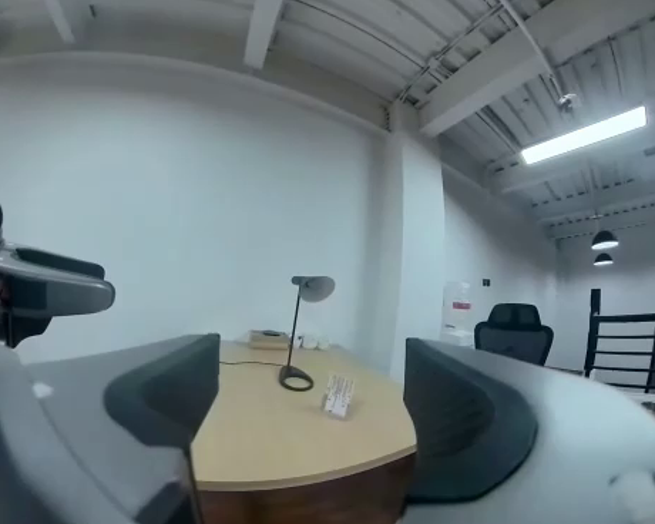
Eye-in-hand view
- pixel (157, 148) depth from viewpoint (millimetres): 1031
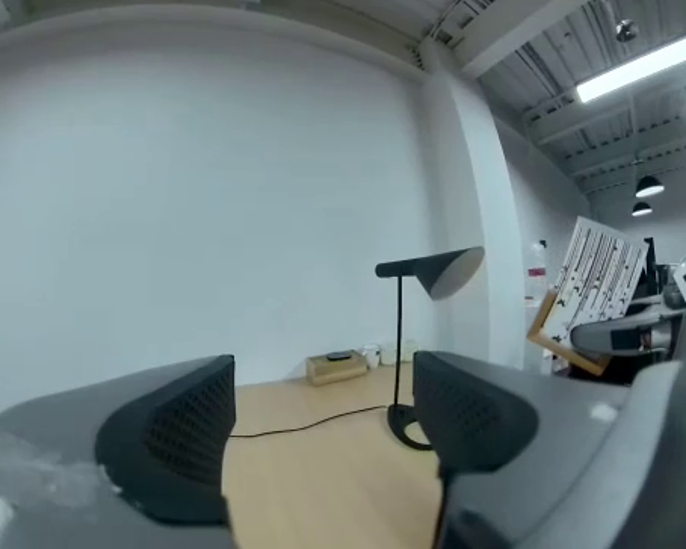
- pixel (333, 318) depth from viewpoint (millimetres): 999
